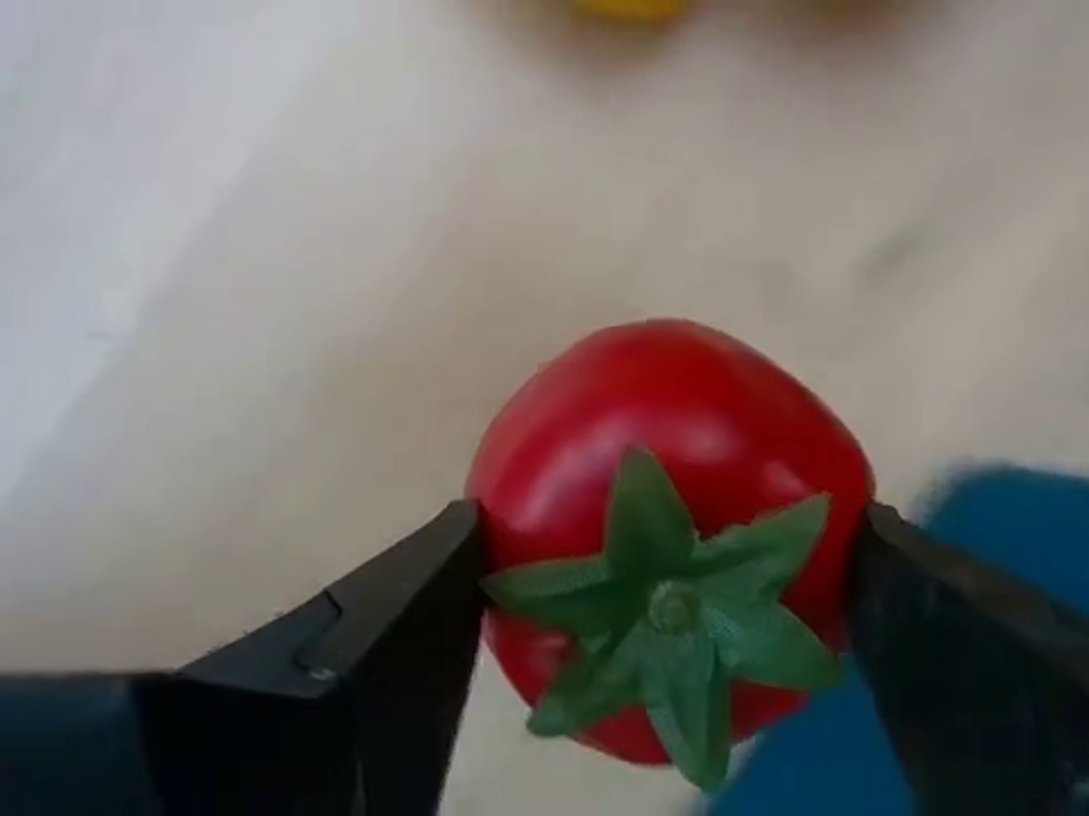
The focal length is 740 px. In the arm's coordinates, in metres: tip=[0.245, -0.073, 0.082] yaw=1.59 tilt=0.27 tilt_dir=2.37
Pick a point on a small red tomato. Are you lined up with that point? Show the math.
Small red tomato: pixel (665, 511)
Spot straight below the gripper: (648, 543)
Error right in the image ≈ -0.004 m
Error up in the image ≈ 0.011 m
Image right, in the arm's axes = (cos(yaw), sin(yaw)) = (cos(1.59), sin(1.59)) = (-0.019, 1.000)
Image up, in the arm's axes = (-sin(yaw), cos(yaw)) = (-1.000, -0.019)
Move = error right × image right + error up × image up = -0.004 × (-0.019, 1.000) + 0.011 × (-1.000, -0.019) = (-0.011, -0.004) m
Goal = tip + move = (0.245, -0.073) + (-0.011, -0.004) = (0.234, -0.077) m
Length of the move = √((-0.011)² + (-0.004)²) = 0.012 m
Lined up (within 0.02 m)? 0.012 < 0.02, so yes
